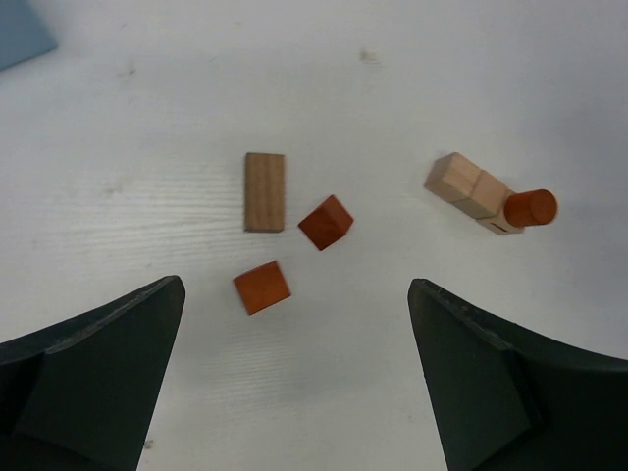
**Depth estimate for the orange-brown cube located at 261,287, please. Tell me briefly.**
Roughly 11.2 inches from the viewpoint.

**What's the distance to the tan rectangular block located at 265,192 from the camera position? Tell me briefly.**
The depth is 11.5 inches.

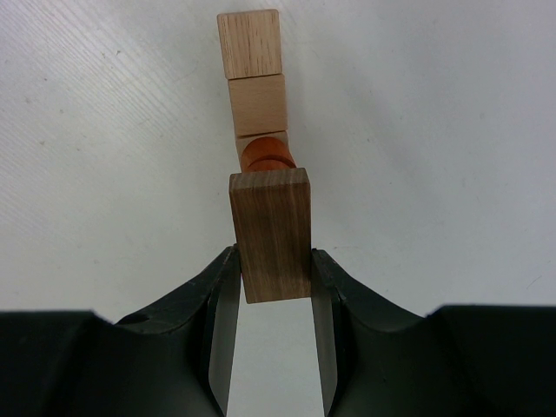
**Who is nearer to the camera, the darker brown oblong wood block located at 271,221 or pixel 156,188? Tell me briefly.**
It's the darker brown oblong wood block located at 271,221.

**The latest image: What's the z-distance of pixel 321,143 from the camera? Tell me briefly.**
It's roughly 9.0 inches from the lens.

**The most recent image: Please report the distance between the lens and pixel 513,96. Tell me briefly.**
Roughly 9.1 inches from the viewpoint.

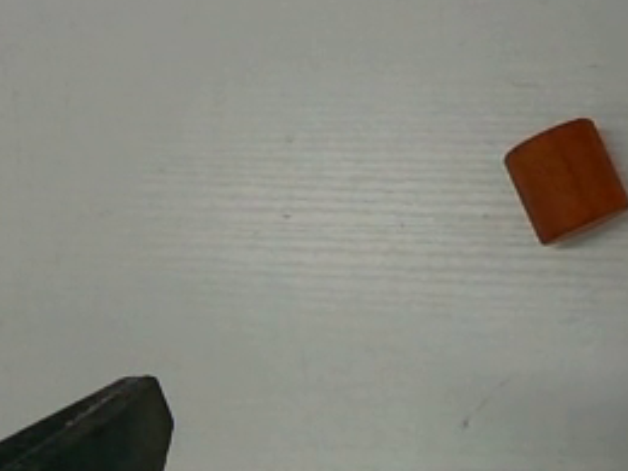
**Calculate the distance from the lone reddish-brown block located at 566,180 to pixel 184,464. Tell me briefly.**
About 6.4 inches.

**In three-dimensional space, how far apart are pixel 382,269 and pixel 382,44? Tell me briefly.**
Approximately 2.9 inches.

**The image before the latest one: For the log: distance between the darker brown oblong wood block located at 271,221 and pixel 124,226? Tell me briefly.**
Around 6.0 inches, point to point.

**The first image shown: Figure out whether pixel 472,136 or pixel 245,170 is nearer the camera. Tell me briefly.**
Pixel 245,170.

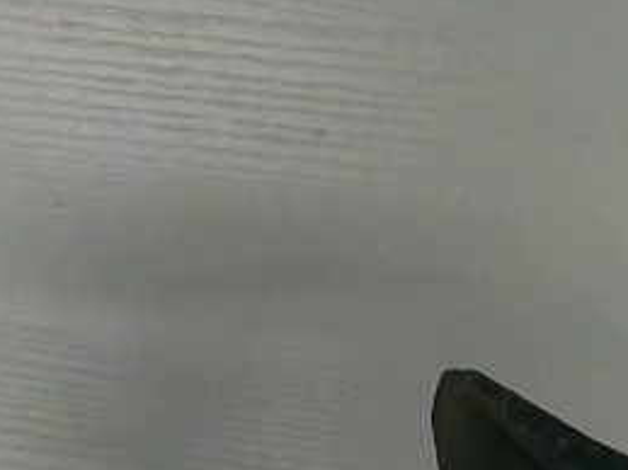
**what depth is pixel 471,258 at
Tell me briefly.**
10.9 inches or so.

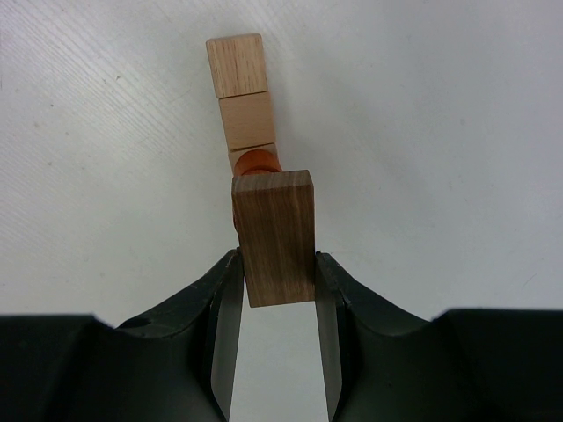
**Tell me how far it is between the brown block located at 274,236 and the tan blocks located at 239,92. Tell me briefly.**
Estimated: 3.8 inches.

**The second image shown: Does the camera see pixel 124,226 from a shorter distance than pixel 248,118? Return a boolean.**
False

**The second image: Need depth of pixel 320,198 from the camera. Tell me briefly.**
About 9.9 inches.

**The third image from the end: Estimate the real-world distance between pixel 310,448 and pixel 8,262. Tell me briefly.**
I get 5.2 inches.

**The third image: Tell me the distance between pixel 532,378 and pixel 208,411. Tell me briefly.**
Roughly 4.4 inches in a straight line.

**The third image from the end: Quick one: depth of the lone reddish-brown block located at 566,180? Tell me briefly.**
About 10.5 inches from the camera.

